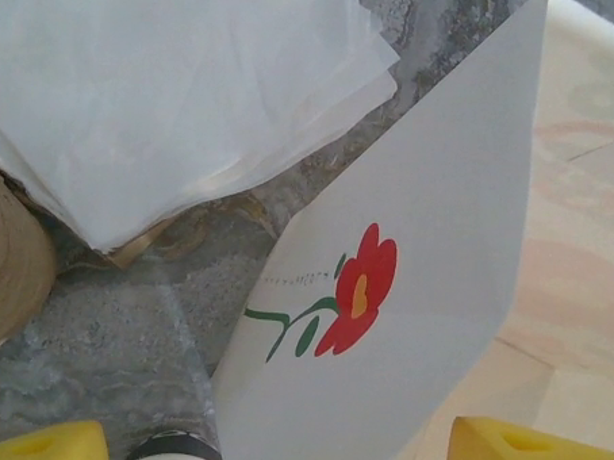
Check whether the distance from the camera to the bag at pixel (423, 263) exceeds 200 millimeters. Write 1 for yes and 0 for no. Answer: 0
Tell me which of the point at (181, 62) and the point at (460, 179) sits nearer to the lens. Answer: The point at (460, 179)
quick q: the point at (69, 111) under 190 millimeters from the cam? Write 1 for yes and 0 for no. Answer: 0
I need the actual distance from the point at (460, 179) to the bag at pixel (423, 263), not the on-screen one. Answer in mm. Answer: About 18 millimeters
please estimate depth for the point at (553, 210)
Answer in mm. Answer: About 167 millimeters
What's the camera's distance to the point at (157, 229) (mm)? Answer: About 319 millimeters
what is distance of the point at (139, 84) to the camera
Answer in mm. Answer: About 292 millimeters
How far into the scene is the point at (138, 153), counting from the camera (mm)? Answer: About 280 millimeters
